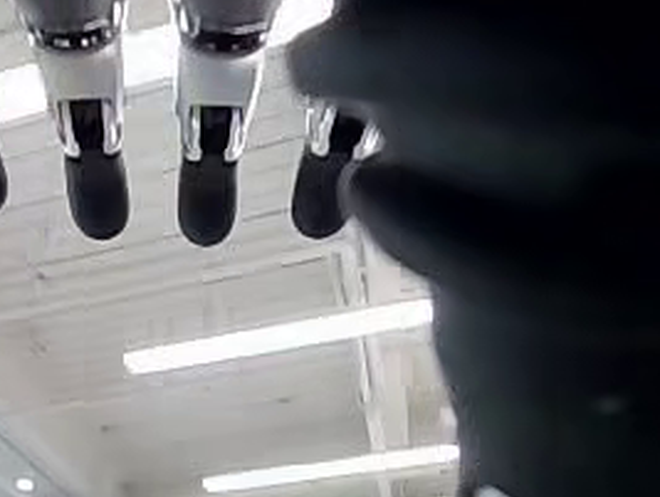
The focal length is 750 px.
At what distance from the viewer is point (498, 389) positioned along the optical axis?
61 mm

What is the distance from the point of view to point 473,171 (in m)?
0.06

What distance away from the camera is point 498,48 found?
5.2 centimetres

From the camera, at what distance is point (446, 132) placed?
0.06m

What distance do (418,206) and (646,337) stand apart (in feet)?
0.06

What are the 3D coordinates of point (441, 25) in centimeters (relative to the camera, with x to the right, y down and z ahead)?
(0.7, -1.4, 5.3)

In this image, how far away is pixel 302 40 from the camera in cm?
6.5

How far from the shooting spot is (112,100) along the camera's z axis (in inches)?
6.68

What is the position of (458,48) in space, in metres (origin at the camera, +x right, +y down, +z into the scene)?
(0.008, -0.012, 0.053)

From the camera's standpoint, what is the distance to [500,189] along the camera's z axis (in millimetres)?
55

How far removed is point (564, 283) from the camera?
5.4cm

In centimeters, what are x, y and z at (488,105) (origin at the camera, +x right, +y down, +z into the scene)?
(1.0, -0.9, 5.3)

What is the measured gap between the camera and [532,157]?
0.175 feet
